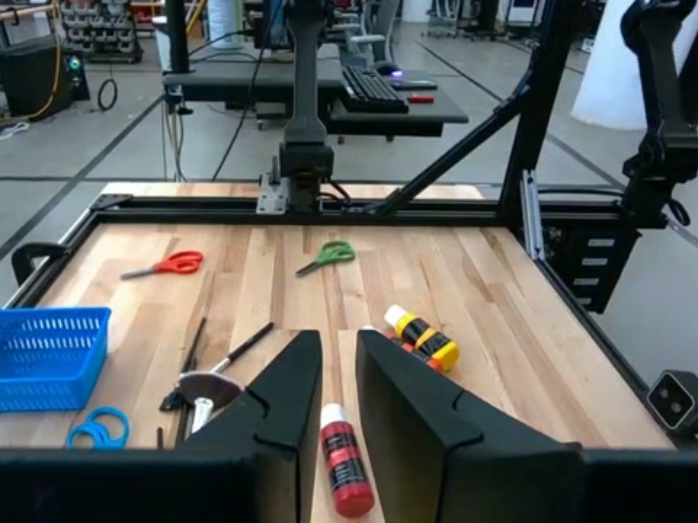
side offset from the jaws to the blue-handled scissors at pixel (92, 429) (centimeters; positive means left) = 21
Image up/down needed from the gripper's centerline for the blue-handled scissors at pixel (92, 429) = down
the blue-handled scissors at pixel (92, 429) axial distance ahead of gripper (centimeters) = 28
